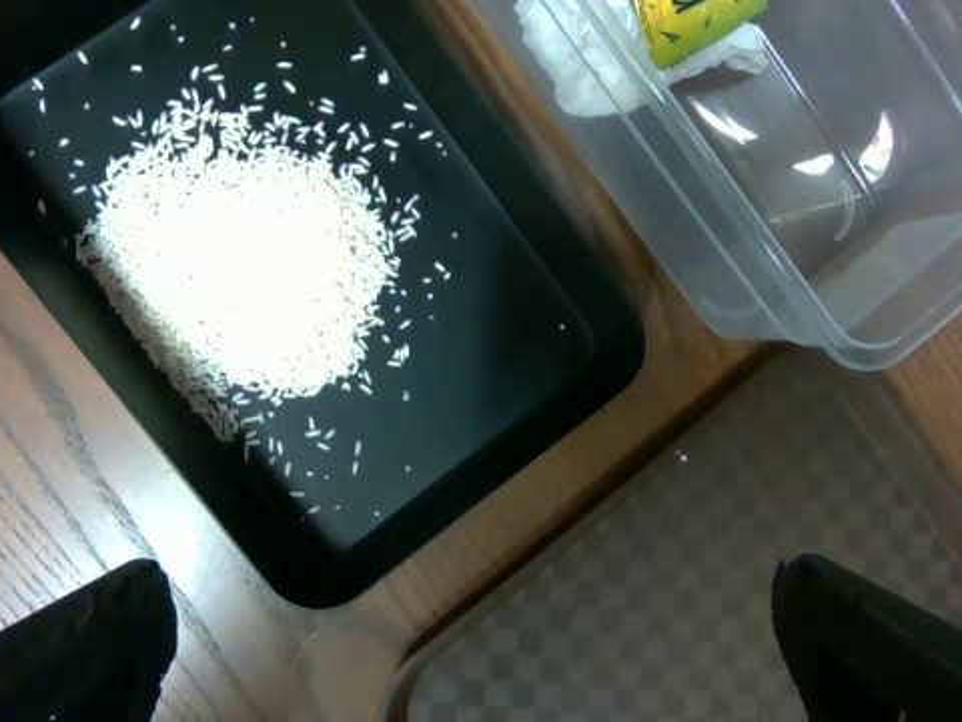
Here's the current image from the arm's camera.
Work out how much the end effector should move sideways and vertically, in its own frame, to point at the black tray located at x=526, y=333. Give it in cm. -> To center the black tray located at x=526, y=333 on the tool axis, the gripper moves 2.6 centimeters right and 5.1 centimeters down.
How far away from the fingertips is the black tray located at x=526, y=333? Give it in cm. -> Distance is 22.0 centimeters.
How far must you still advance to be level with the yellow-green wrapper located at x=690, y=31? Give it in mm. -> 237 millimeters forward.
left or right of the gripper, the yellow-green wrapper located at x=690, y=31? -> Right.
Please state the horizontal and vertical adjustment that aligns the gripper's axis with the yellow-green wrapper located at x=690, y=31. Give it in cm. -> The gripper should go 9.3 centimeters right and 7.8 centimeters up.
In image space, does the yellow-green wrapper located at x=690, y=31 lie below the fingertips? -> No.
